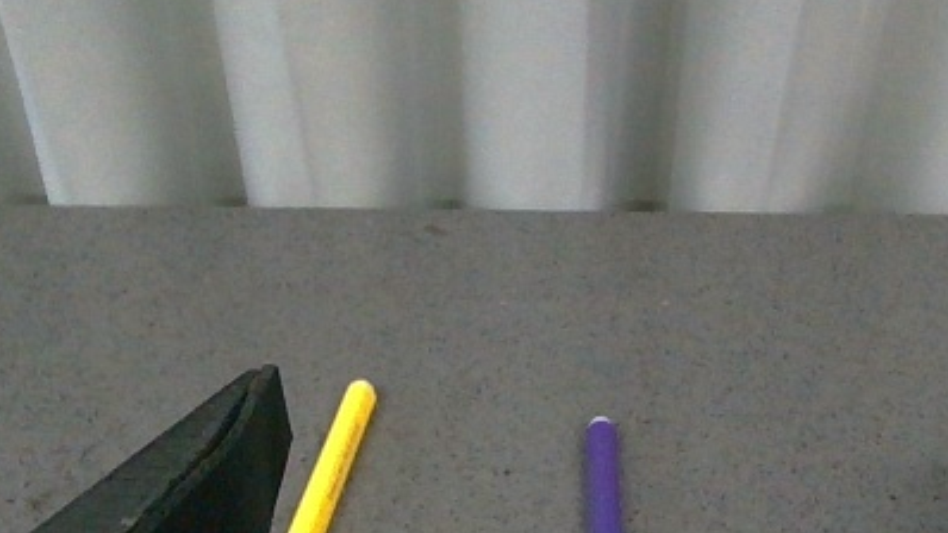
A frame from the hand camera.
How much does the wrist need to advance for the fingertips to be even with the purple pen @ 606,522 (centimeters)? 21.0
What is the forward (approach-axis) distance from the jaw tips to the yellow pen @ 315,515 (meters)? 0.208
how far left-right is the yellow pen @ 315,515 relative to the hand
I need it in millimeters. 120 to the left
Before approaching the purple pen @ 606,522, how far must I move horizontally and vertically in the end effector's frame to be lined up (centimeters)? 0.4 to the right / 25.3 down
